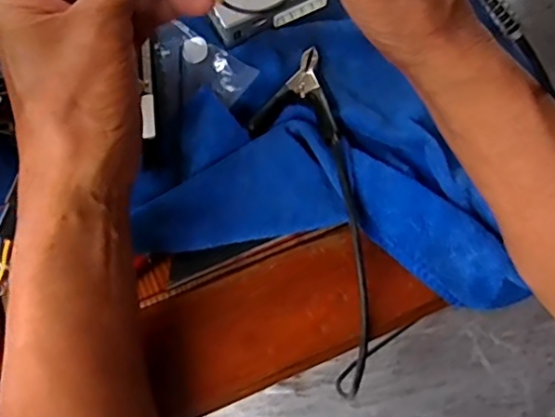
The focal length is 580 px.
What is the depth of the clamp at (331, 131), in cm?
34.6
